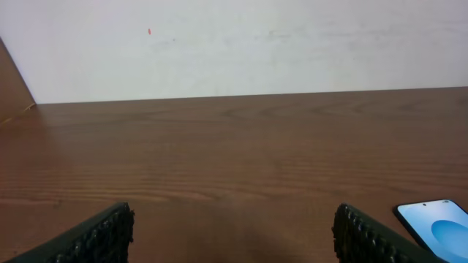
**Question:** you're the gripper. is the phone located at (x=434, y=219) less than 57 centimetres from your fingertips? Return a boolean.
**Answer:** True

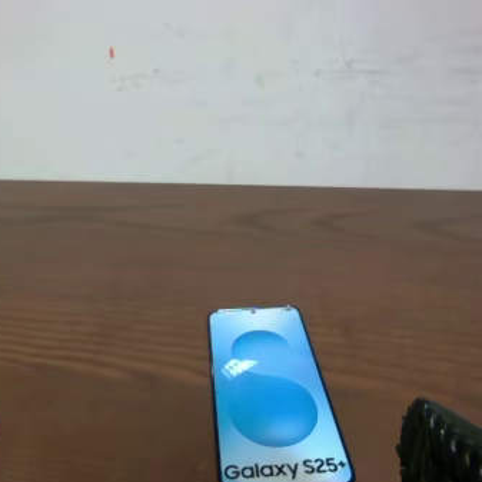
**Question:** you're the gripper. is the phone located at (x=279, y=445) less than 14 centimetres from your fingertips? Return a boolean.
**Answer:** False

